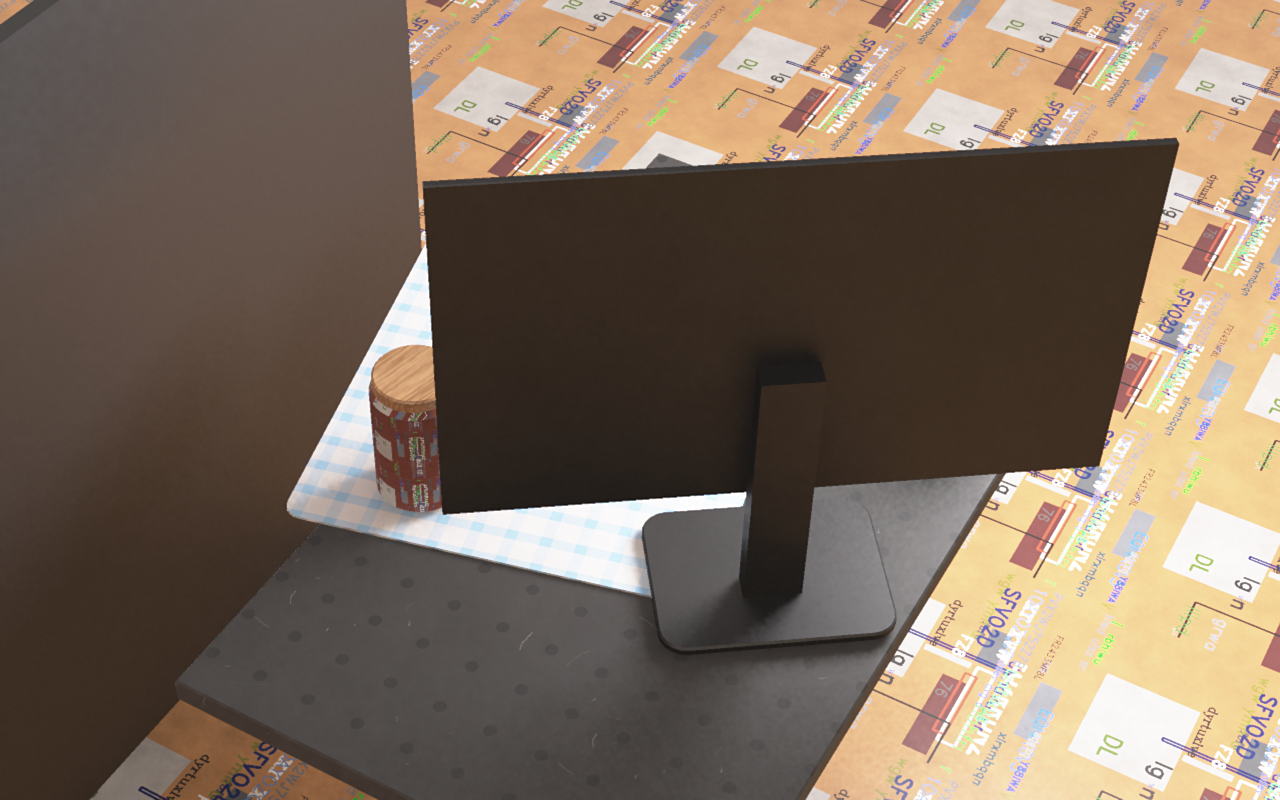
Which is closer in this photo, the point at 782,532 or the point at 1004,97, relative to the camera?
the point at 782,532

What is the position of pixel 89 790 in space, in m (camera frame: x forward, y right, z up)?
(2.552, -0.652, -0.462)

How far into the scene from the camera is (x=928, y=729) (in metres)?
2.663

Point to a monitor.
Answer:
[782,353]

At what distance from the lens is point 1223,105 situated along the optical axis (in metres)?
3.603

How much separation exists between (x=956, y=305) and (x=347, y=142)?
0.990 metres

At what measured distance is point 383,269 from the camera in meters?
2.732

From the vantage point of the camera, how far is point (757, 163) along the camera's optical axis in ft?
5.454

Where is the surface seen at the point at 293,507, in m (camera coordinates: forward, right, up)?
(2.058, -0.331, -0.103)

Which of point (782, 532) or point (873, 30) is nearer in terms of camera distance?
point (782, 532)

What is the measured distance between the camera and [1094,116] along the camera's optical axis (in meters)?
3.572

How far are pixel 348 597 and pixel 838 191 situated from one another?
2.040ft

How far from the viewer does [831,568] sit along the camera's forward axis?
6.578 ft

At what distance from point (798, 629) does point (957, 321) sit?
335 millimetres

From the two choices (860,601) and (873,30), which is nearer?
(860,601)

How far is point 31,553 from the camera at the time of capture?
2.265 metres

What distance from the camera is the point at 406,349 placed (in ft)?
6.569

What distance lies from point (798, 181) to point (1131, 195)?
0.275 m
